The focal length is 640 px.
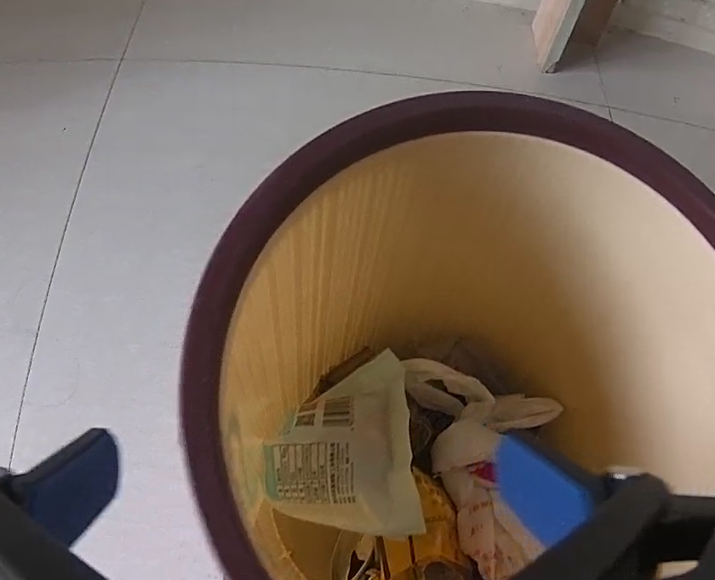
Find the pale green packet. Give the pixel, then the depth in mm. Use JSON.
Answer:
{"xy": [352, 457], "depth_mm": 357}

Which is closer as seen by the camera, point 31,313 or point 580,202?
point 580,202

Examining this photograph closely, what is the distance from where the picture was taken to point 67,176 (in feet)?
2.71

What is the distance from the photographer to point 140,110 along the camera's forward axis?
0.89 meters

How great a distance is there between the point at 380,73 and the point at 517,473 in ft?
3.00

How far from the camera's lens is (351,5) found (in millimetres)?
1026

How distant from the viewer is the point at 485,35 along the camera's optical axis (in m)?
1.03

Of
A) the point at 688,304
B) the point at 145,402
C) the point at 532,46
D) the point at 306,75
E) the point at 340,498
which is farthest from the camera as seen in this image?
the point at 532,46

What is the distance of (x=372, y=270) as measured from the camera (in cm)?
34.3

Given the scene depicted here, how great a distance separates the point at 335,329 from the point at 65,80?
78.3cm

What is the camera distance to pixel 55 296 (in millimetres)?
749

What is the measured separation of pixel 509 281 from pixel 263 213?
0.19 metres

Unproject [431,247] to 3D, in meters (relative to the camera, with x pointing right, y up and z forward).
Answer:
(0.040, 0.023, 0.343)

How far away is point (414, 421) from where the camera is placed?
0.41 meters

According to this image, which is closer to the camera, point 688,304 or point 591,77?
point 688,304

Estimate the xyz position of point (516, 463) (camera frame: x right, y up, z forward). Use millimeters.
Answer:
(34, -37, 130)

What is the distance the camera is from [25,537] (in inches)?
2.98

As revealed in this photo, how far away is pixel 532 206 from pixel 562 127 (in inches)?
2.05
